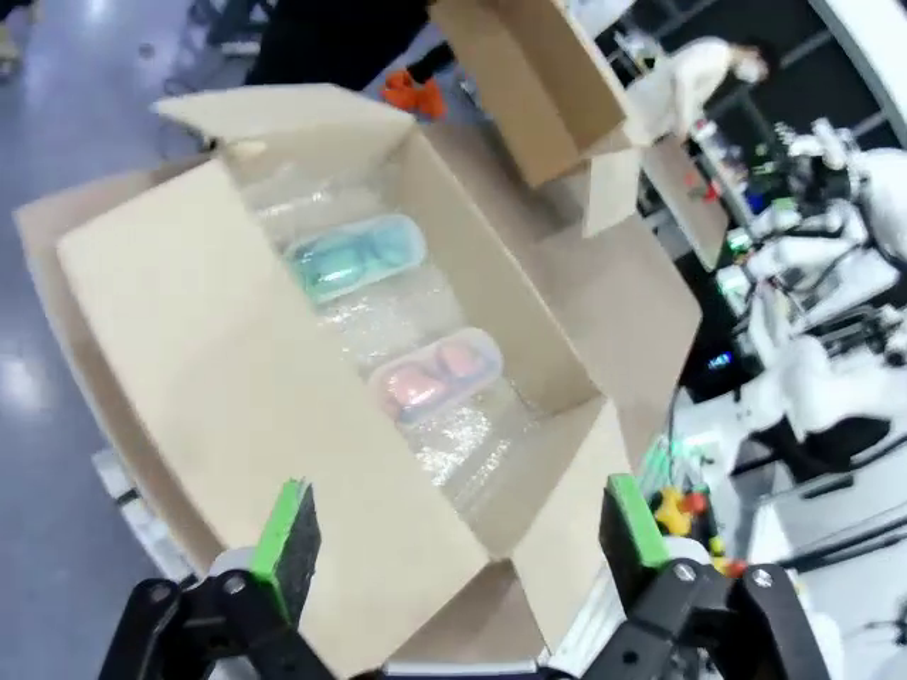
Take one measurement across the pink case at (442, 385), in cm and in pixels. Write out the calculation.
Physical size: about 6.5 cm
Edge pixels: (425, 346), (452, 407)
Size in the image = sqrt((452 - 425)^2 + (407 - 346)^2) = 67 px
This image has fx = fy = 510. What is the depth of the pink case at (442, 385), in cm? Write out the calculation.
Depth = focal length * physical size / size in the image = 510 * 6.5 / 67 = 49.5 cm
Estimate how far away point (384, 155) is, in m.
0.526
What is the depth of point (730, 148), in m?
3.884
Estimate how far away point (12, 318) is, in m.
0.964
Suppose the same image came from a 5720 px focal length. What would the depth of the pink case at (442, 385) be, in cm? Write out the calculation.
Depth = focal length * physical size / size in the image = 5720 * 6.5 / 67 = 554.9 cm
